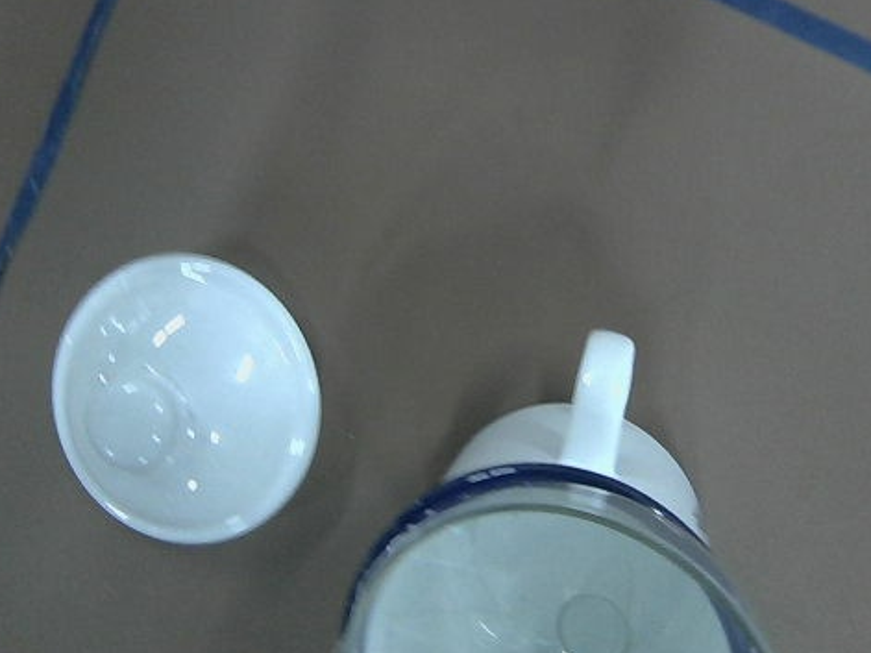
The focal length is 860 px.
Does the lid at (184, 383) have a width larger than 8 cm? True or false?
True
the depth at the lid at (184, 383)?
31.6 cm
